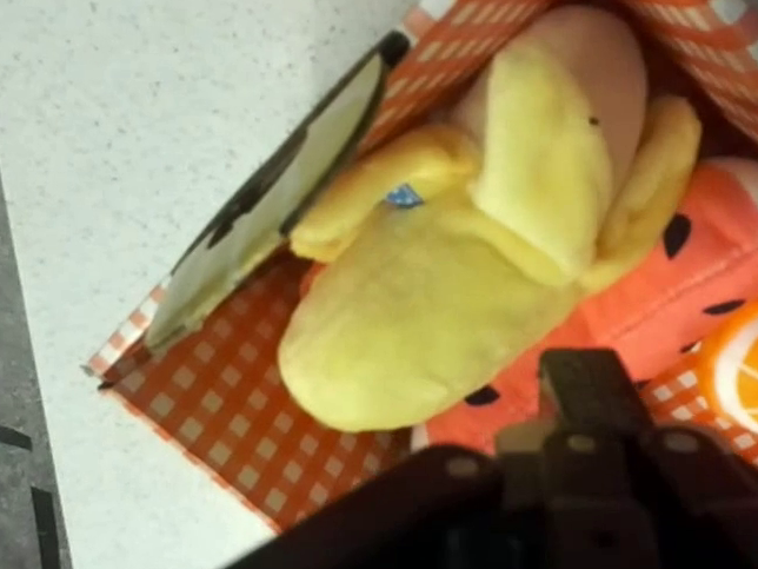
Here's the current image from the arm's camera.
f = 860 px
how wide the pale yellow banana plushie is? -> 5.5 centimetres
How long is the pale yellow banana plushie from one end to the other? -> 10.9 centimetres
